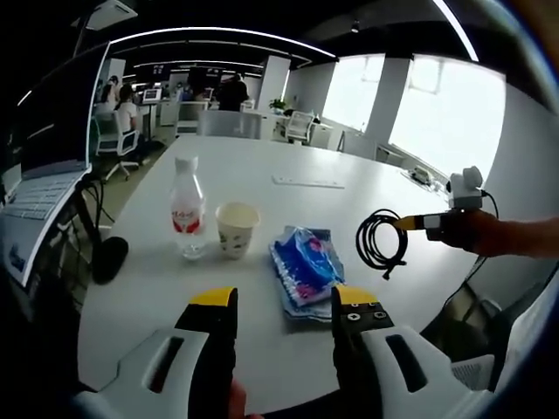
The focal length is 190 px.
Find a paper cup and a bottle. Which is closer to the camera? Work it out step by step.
Paper cup: pixel (238, 217), depth ≈ 31.7 cm
Bottle: pixel (187, 196), depth ≈ 22.5 cm
Comparison: 22.5 < 31.7
Answer: bottle
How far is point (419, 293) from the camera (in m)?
0.306
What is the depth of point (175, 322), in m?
0.184
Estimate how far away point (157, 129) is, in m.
3.531
